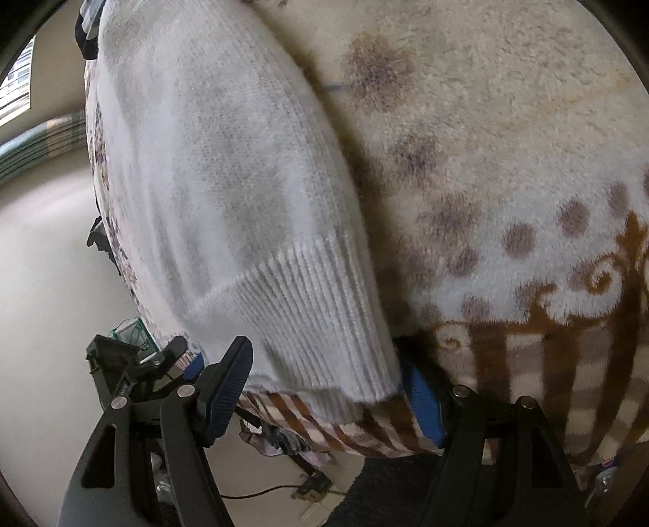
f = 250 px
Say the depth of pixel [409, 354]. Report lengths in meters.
0.105 metres
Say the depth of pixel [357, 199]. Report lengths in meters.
0.088 metres
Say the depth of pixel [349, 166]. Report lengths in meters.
0.084 metres
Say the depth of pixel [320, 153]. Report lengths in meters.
0.080 metres
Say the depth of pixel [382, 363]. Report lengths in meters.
0.103 metres
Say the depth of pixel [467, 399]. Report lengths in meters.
0.072 metres
